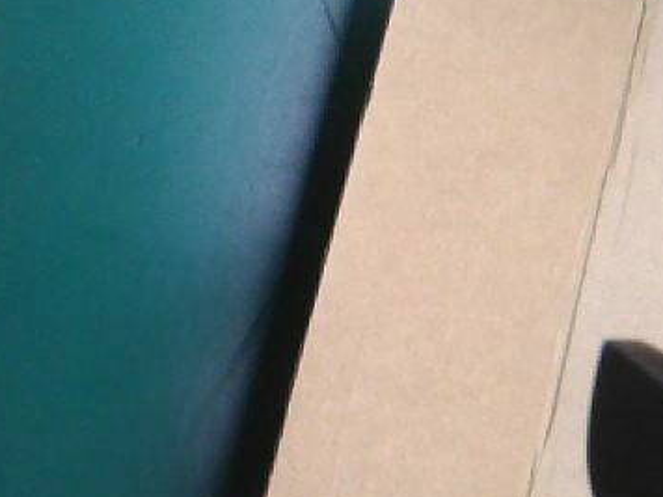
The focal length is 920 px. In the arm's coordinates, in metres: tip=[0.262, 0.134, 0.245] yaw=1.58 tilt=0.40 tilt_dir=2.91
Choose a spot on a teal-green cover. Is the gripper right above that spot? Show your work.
Teal-green cover: at (13, 170)
Going straight down, the gripper lands at: (186, 292)
Gap right in the image ≈ -0.054 m
Gap up in the image ≈ 0.040 m
Image right, in the arm's axes = (cos(yaw), sin(yaw)) = (cos(1.58), sin(1.58)) = (-0.009, 1.000)
Image up, in the arm's axes = (-sin(yaw), cos(yaw)) = (-1.000, -0.009)
Move = gap right · image right + gap up · image up = -0.054 · (-0.009, 1.000) + 0.040 · (-1.000, -0.009) = (-0.040, -0.054) m
Target = tip + move = (0.262, 0.134) + (-0.040, -0.054) = (0.222, 0.080) m
Distance to move = √((-0.040)² + (-0.054)²) = 0.067 m
Lined up (within 0.02 m)? 0.067 ≥ 0.02, so no
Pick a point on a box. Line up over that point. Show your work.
Box: at (598, 151)
Going straight down, the gripper lands at: (186, 292)
Gap right in the image ≈ 0.136 m
Gap up in the image ≈ 0.043 m
Image right, in the arm's axes = (cos(yaw), sin(yaw)) = (cos(1.58), sin(1.58)) = (-0.009, 1.000)
Image up, in the arm's axes = (-sin(yaw), cos(yaw)) = (-1.000, -0.009)
Move = gap right · image right + gap up · image up = 0.136 · (-0.009, 1.000) + 0.043 · (-1.000, -0.009) = (-0.044, 0.136) m
Target = tip + move = (0.262, 0.134) + (-0.044, 0.136) = (0.218, 0.270) m
Distance to move = √((-0.044)² + 0.136²) = 0.143 m
Lined up to begin with (within 0.02 m)? 0.143 ≥ 0.02, so no
